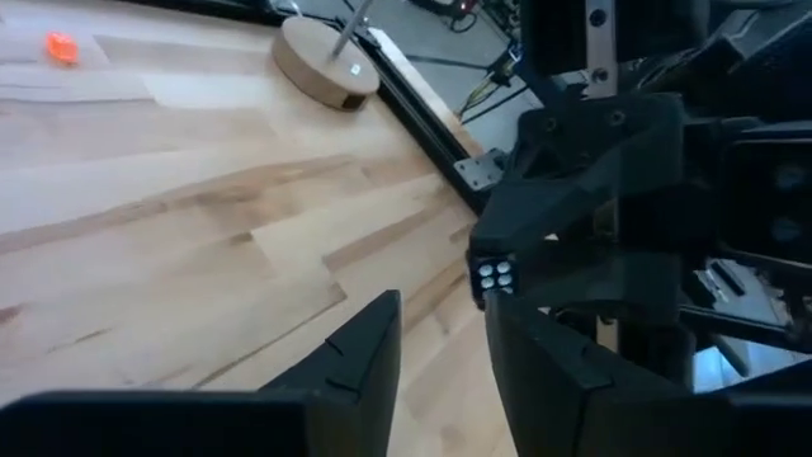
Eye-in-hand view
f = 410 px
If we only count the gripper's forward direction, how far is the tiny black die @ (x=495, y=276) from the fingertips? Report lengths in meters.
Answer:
0.007
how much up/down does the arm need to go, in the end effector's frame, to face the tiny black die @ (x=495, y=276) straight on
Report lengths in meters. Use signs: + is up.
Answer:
0.005
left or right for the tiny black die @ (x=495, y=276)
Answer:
right
